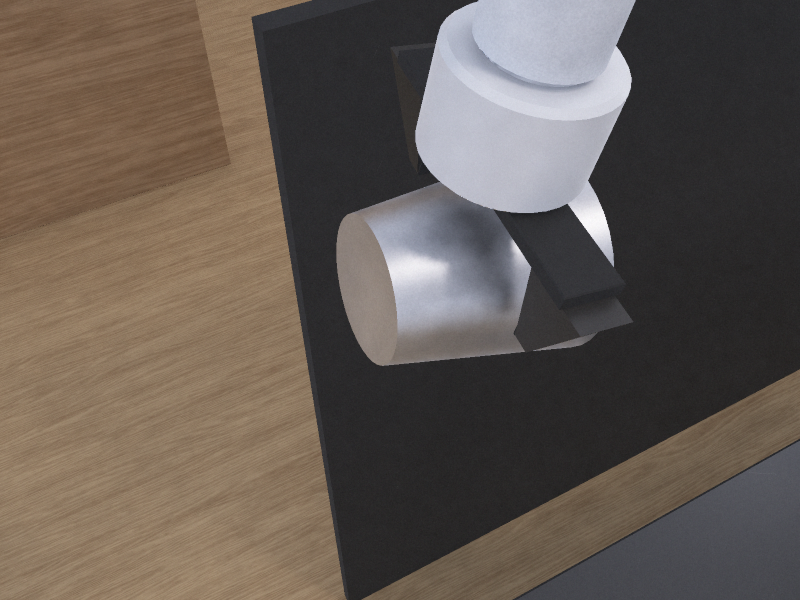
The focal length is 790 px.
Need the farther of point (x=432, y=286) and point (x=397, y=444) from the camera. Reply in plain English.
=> Between point (x=432, y=286) and point (x=397, y=444), the object deeper in the scene is point (x=397, y=444).
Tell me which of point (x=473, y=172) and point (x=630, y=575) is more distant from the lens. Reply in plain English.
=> From the camera's viewpoint, the farther of point (x=473, y=172) and point (x=630, y=575) is point (x=630, y=575).
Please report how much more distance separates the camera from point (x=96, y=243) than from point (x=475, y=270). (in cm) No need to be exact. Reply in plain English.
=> Point (x=96, y=243) sits deeper in the scene than point (x=475, y=270), by 160 centimeters.
